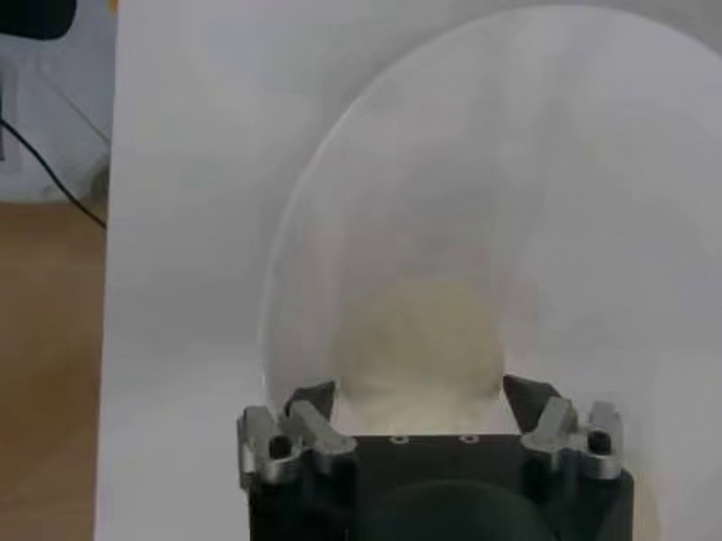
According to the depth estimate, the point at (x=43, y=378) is 96.4 centimetres from the camera.
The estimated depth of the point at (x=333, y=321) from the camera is 23.1 centimetres.
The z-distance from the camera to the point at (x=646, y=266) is 24.9 centimetres.
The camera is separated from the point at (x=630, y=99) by 23.4 centimetres.
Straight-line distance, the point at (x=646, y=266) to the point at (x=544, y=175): 7.7 centimetres.
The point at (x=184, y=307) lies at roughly 23.3 centimetres from the camera.
